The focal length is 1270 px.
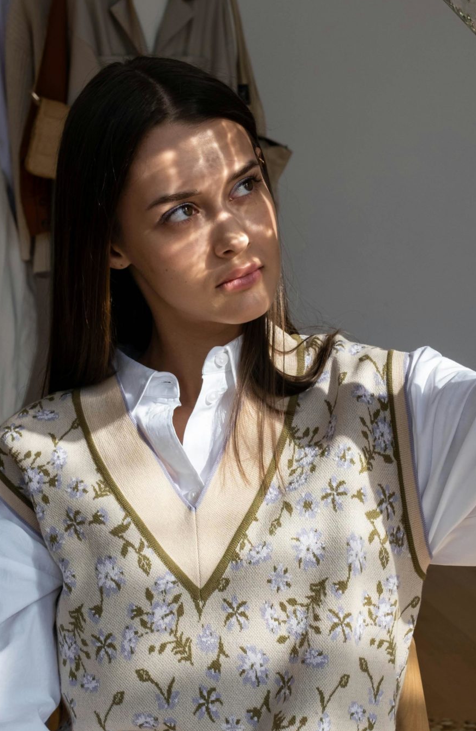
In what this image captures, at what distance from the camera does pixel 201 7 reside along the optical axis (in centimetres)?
315

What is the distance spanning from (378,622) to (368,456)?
16cm

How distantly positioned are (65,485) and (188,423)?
0.46ft

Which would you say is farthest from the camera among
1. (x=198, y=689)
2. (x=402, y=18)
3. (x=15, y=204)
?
(x=402, y=18)

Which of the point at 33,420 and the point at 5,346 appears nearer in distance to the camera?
the point at 33,420

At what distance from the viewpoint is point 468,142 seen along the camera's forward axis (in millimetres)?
4530

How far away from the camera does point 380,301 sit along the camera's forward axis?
455 cm

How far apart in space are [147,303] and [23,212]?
1723mm

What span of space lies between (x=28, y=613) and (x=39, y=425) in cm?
19

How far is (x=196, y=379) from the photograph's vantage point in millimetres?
1376

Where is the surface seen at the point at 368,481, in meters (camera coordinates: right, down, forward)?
(0.13, 0.11, 1.25)

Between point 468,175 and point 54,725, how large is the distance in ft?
11.6

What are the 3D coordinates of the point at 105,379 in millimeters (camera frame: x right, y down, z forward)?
(-142, 16, 1371)

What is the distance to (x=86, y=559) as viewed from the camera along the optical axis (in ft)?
4.05

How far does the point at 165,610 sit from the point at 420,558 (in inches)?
10.1

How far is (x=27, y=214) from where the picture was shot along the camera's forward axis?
3.13 m

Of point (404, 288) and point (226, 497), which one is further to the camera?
point (404, 288)

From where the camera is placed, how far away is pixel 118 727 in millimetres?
1210

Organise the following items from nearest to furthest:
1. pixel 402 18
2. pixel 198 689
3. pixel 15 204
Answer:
1. pixel 198 689
2. pixel 15 204
3. pixel 402 18

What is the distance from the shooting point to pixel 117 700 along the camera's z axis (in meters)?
1.21

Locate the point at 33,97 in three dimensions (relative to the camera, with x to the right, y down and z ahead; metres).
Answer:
(-0.47, -0.62, 2.98)

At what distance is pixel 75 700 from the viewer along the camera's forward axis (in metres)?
1.23

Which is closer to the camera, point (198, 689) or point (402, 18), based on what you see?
point (198, 689)
